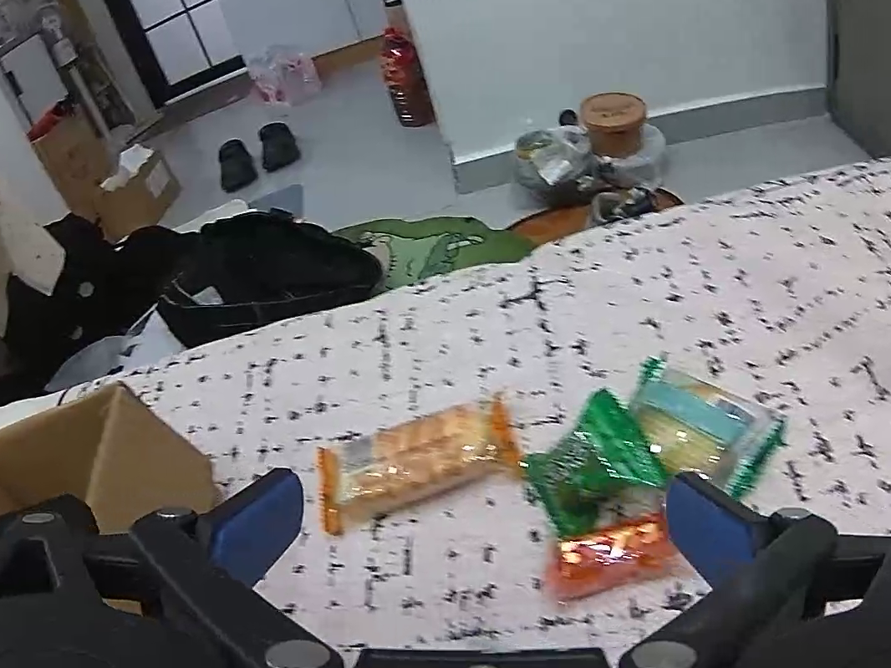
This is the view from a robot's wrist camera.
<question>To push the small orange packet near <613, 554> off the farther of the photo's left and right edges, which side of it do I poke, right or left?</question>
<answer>right</answer>
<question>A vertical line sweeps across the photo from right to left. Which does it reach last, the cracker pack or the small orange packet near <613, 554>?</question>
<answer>the cracker pack</answer>
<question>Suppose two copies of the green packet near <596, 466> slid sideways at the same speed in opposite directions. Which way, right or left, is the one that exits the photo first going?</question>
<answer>right</answer>
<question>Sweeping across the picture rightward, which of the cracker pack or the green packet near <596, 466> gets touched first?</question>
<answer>the cracker pack</answer>
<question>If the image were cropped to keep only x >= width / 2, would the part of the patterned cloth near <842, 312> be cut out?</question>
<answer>no</answer>
